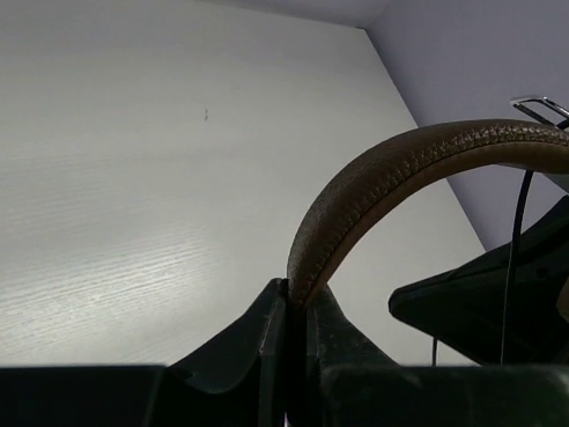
Depth estimate for the spot at pixel (324, 210), please.
A. 120 mm B. 78 mm C. 51 mm D. 33 mm
A.
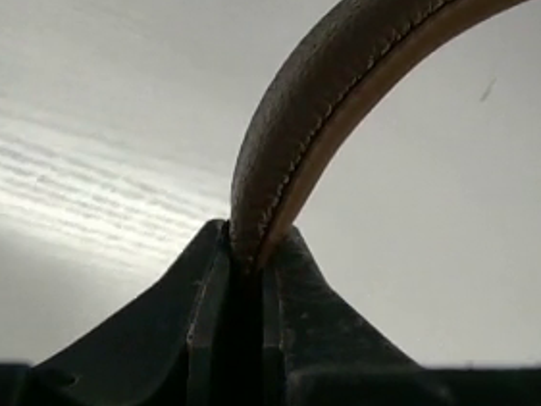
Depth estimate for the spot at pixel (326, 291), please.
A. 18 mm B. 33 mm C. 59 mm D. 105 mm
D.
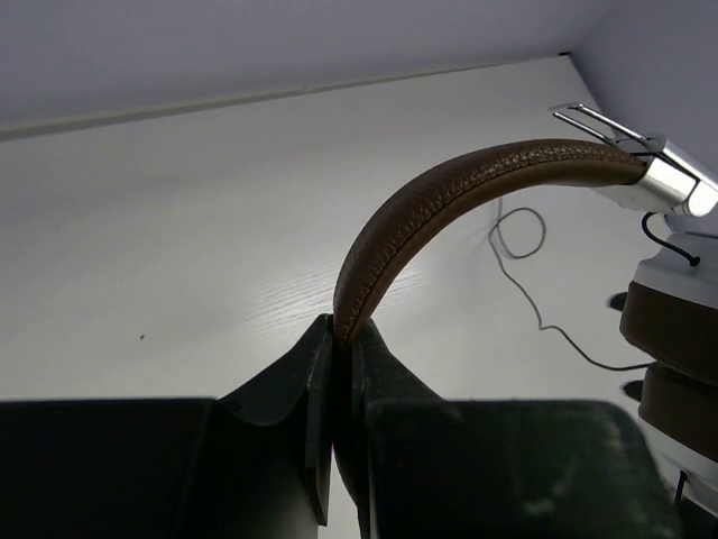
Depth estimate for the spot at pixel (591, 286), please.
A. 330 mm B. 676 mm C. 1386 mm D. 161 mm
B.
